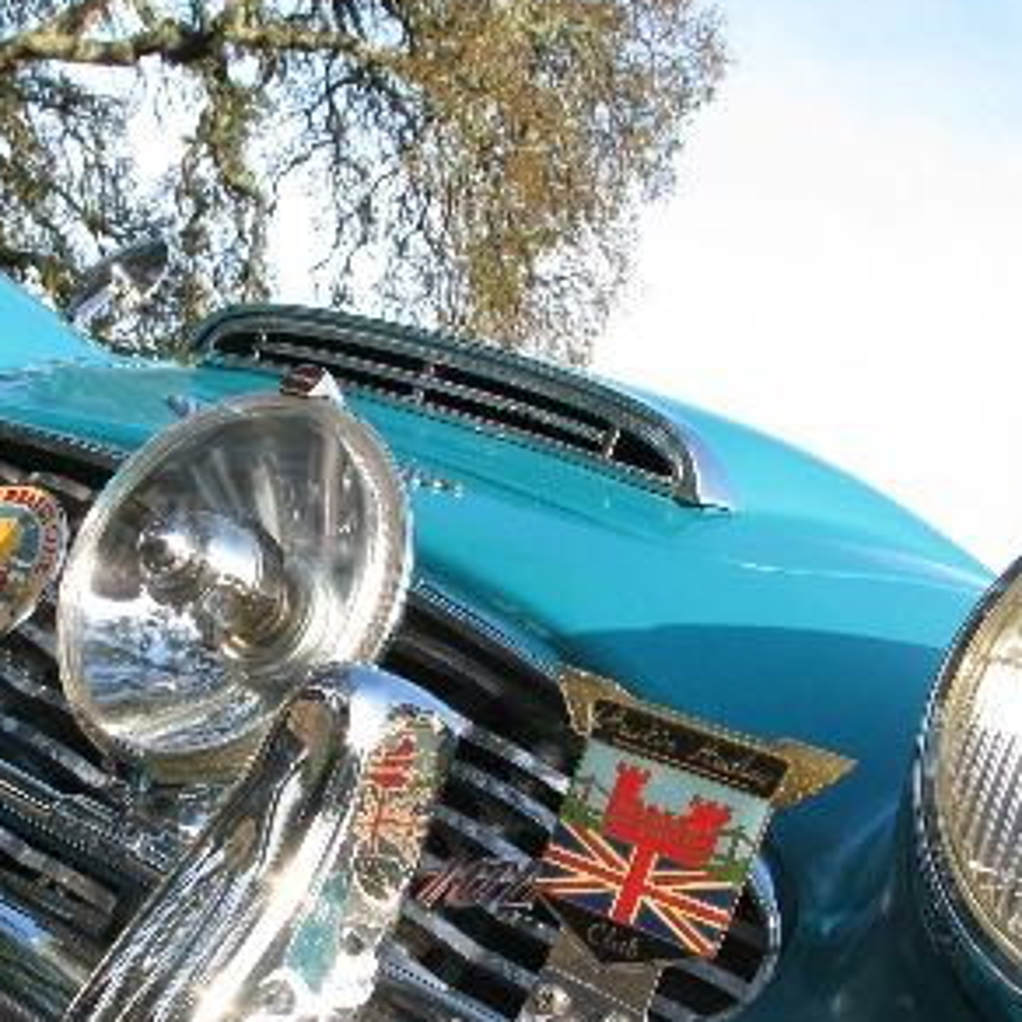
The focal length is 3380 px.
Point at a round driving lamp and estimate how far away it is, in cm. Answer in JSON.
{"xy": [229, 579], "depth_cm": 144.3}
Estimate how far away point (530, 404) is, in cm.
197.1
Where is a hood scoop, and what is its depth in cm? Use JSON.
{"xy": [470, 390], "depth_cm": 198.7}
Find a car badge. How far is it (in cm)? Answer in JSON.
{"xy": [652, 855], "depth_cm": 128.6}
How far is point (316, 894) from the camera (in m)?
1.196
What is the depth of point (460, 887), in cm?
147.5
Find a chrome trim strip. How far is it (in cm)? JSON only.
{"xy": [124, 848], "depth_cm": 133.8}
